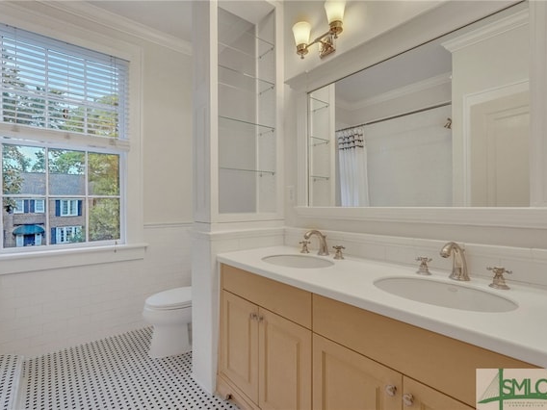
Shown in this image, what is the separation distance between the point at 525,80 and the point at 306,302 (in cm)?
115

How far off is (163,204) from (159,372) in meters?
1.40

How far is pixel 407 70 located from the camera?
4.57ft

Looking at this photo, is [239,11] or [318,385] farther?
[239,11]

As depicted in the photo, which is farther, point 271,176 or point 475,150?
point 271,176

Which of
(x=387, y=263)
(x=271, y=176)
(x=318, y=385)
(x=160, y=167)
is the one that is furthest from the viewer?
(x=160, y=167)

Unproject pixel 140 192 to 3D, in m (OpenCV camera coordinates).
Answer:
(-1.20, -0.12, 2.47)

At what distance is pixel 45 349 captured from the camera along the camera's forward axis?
201 centimetres

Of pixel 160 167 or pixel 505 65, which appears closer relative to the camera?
pixel 505 65

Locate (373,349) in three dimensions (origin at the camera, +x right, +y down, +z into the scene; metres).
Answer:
(0.31, 0.45, 0.88)

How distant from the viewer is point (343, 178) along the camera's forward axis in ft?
5.51

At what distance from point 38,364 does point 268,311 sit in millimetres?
1826

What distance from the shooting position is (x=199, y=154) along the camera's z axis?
1751mm

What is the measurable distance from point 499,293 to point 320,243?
0.86 m

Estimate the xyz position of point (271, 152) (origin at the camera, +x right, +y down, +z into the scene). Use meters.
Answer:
(-0.02, -0.38, 2.01)

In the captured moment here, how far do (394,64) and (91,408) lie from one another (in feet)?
7.98

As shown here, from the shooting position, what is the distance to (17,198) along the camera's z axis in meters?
1.99

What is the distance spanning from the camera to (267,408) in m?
1.28

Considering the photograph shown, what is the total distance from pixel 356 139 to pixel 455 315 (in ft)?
3.58

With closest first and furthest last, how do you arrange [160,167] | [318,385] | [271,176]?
1. [318,385]
2. [271,176]
3. [160,167]

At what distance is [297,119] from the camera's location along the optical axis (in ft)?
6.24

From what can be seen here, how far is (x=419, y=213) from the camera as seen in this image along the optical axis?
129cm

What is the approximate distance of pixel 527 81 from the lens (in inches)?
40.6
